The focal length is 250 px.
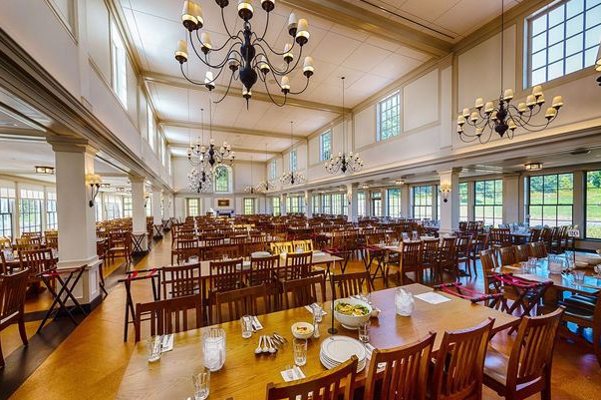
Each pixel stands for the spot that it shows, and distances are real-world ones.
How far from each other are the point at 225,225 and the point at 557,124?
907 centimetres

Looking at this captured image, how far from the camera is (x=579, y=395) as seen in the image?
85.2 inches

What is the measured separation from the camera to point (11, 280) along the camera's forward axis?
8.17ft

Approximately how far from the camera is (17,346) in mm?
2709

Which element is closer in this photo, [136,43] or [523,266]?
[523,266]

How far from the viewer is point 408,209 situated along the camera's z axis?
518 inches

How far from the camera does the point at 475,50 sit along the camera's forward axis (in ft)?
22.6

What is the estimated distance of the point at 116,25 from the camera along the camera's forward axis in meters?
5.33

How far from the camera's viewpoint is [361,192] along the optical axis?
633 inches

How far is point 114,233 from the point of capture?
24.9 feet

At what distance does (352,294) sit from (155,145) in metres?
11.8

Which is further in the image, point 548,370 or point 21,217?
point 21,217

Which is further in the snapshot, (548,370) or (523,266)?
(523,266)

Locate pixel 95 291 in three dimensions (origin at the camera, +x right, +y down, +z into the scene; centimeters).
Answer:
(-352, 158, 396)

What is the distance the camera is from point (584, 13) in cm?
525

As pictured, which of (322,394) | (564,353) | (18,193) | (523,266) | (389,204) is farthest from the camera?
(389,204)

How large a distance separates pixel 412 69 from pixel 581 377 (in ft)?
28.2

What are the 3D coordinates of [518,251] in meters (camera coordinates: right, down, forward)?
(3.51, 0.86, 4.14)

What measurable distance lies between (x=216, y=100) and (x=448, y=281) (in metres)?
9.36

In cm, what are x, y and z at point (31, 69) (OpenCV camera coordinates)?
(-254, -122, 227)

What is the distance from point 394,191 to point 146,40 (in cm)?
1259

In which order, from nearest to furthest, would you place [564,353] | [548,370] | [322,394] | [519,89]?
[322,394] < [548,370] < [564,353] < [519,89]

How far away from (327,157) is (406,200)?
4775mm
